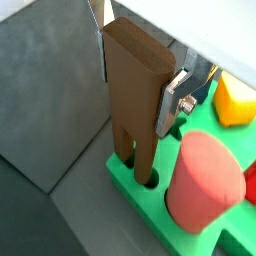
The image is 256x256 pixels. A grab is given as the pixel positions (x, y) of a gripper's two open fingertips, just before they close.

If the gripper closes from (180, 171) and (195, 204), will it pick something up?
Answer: No

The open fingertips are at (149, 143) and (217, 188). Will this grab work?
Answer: No

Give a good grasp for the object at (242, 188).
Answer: [[168, 147], [213, 240]]

